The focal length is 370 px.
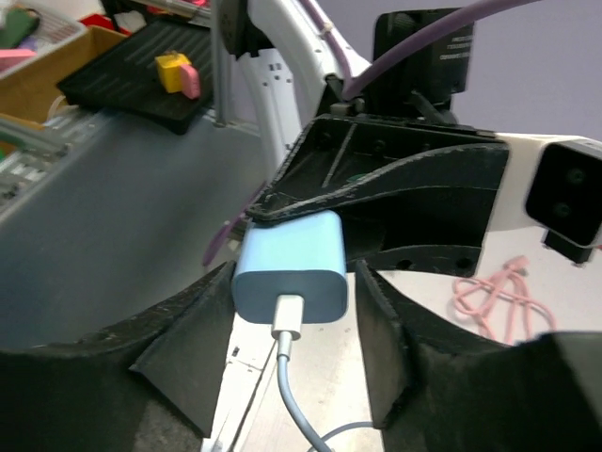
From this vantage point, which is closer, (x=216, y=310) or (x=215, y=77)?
(x=216, y=310)

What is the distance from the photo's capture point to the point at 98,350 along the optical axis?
6.3 centimetres

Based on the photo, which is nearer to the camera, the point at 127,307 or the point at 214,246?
the point at 127,307

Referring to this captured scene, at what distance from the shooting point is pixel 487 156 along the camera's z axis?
17.1cm

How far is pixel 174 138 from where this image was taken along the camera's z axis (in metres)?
0.78

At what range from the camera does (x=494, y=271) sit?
27.16 inches

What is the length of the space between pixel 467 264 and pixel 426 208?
0.04 m

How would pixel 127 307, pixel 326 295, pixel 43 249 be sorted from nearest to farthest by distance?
pixel 326 295, pixel 127 307, pixel 43 249

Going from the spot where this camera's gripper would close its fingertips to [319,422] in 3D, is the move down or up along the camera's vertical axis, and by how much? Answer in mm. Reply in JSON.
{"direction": "down", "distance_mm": 244}

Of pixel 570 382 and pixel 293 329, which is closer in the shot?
pixel 570 382

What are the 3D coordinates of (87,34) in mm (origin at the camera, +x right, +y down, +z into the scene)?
(-624, -536, 1032)

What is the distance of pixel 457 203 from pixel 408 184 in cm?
3.0

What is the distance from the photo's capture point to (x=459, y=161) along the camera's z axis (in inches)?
6.78

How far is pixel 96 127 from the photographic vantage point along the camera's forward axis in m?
0.76

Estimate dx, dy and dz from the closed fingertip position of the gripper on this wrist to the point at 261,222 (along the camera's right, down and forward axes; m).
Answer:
(-0.014, -0.019, 0.004)

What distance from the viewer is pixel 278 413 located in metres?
0.49

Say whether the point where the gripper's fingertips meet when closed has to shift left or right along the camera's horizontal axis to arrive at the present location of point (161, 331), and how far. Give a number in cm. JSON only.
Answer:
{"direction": "left", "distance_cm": 2.7}

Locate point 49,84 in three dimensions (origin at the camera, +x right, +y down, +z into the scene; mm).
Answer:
(-691, -372, 972)

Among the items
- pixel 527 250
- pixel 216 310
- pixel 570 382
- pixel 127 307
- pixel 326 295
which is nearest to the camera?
pixel 570 382

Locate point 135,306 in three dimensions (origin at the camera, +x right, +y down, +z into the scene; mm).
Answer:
(-255, 122, 543)

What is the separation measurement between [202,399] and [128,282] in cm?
52.7

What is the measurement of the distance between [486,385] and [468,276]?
0.572 feet

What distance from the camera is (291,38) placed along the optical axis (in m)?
0.37

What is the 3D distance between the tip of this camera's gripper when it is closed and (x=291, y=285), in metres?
0.02

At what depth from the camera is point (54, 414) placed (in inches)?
1.89

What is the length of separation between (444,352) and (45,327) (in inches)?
23.66

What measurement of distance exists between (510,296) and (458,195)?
57.6 centimetres
